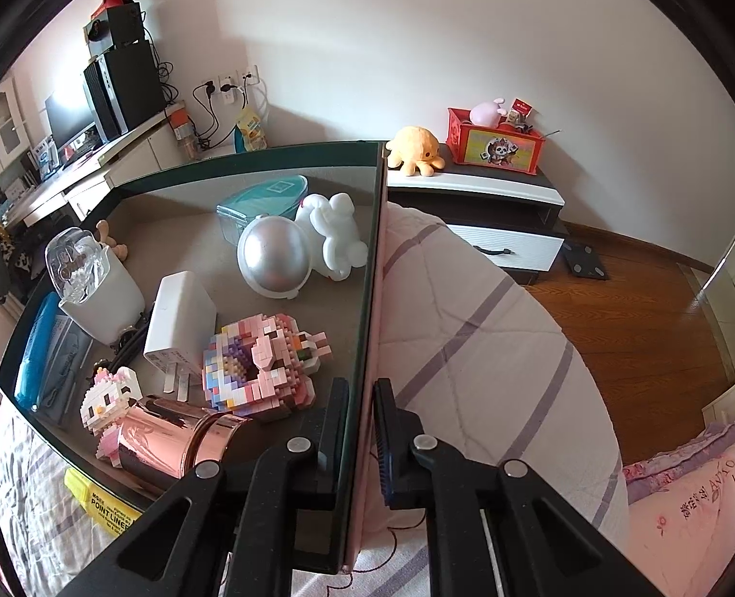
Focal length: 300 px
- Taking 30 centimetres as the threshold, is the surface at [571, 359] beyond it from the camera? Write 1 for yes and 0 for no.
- 0
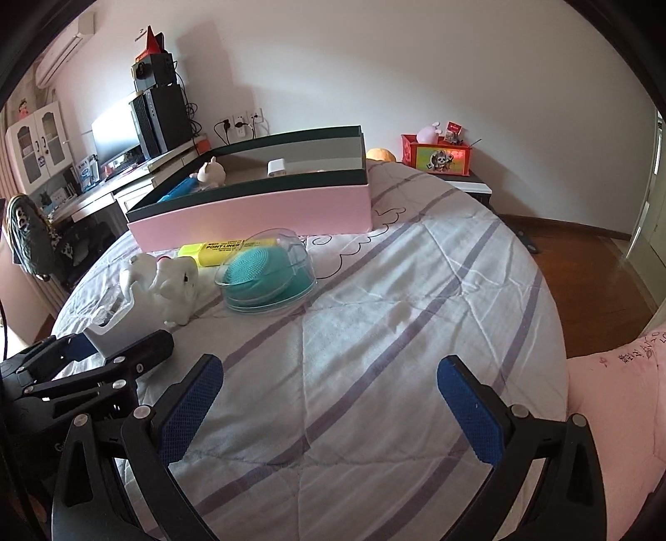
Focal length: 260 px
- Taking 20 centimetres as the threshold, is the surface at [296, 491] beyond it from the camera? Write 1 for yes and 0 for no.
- 0
